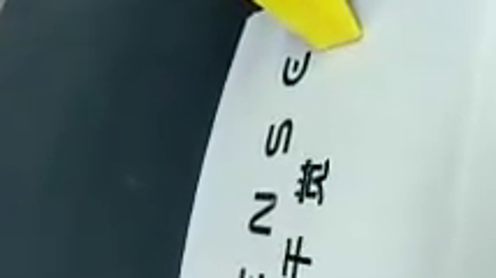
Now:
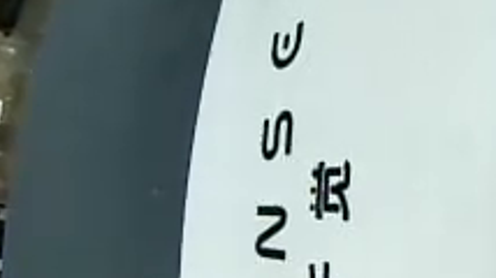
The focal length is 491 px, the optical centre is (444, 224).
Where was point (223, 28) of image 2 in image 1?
[244, 49]
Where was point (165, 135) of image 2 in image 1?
[150, 132]
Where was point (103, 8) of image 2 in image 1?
out of view
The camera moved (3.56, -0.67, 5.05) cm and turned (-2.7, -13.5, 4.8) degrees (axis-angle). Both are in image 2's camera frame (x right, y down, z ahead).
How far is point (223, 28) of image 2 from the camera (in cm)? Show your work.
In image 1: (244, 49)
Lens distortion: too large to triangulate
Depth by eye: about 15.4 cm
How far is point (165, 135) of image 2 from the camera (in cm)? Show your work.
In image 1: (150, 132)
Lens distortion: too large to triangulate
Depth by eye: about 23.7 cm
